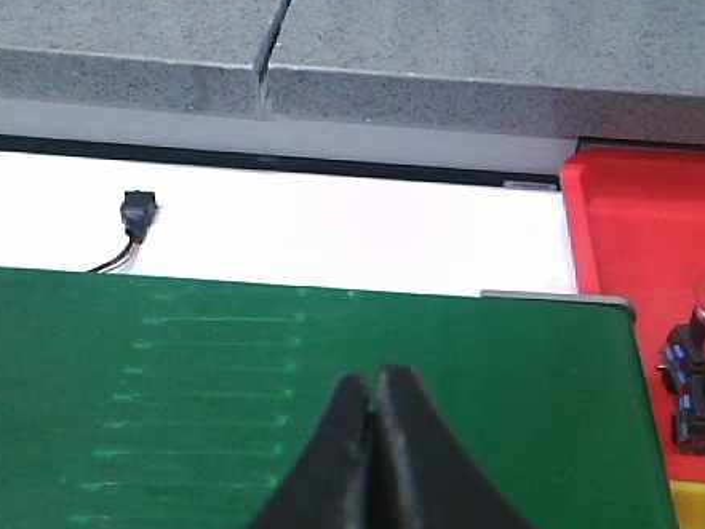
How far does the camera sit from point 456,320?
0.394m

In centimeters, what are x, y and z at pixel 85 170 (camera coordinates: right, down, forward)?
(-19.7, -7.0, 58.6)

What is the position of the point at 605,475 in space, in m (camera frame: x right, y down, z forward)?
(0.106, 0.088, 0.337)

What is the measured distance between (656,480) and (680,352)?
111mm

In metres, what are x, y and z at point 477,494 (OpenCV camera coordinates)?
(0.013, 0.023, 0.081)

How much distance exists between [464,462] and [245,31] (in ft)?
1.641

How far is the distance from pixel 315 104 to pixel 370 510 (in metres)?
0.463

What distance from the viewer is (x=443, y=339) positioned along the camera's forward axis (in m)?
0.386

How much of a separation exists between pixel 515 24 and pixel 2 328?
0.388 m

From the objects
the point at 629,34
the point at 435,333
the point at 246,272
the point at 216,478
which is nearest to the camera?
the point at 216,478

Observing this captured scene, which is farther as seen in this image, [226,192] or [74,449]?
[226,192]

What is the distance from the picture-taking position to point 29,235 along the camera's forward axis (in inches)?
21.19

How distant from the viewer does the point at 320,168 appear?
0.586 m

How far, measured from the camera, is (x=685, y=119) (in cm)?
50.6

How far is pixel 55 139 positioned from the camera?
1.971 feet

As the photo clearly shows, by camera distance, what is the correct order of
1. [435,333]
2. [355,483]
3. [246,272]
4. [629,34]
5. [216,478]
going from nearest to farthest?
[355,483] < [216,478] < [435,333] < [246,272] < [629,34]

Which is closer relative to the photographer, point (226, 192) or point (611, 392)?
point (611, 392)

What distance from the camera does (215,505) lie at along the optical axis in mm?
328

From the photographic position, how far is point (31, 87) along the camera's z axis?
1.787 ft

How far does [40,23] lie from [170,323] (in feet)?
0.919

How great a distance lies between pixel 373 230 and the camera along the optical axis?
54.0 centimetres

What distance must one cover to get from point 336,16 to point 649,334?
0.999 feet

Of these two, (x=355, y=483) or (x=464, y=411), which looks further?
(x=464, y=411)
